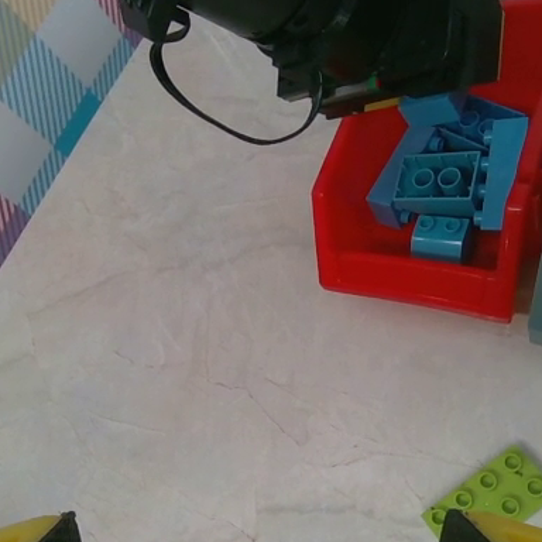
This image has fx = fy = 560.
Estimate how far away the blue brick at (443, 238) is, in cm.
33.0
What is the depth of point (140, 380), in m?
0.45
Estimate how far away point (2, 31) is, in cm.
59.9
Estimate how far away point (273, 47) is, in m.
0.24
